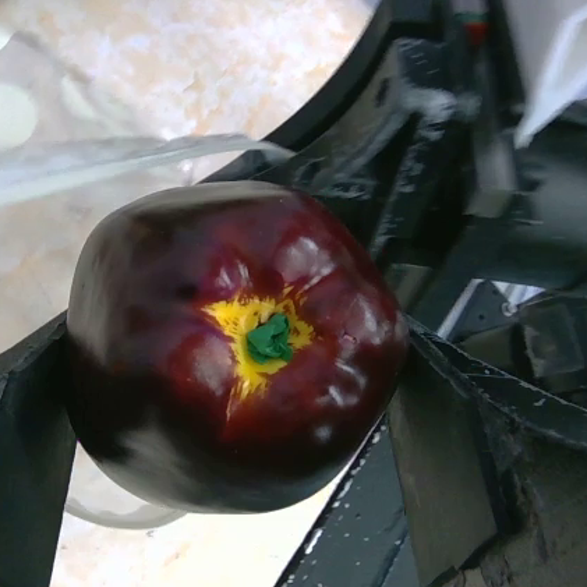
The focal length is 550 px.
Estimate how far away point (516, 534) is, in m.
0.071
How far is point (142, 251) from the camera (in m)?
0.099
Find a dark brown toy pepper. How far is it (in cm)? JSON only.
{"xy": [233, 338], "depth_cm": 9.1}
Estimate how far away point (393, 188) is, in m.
0.137
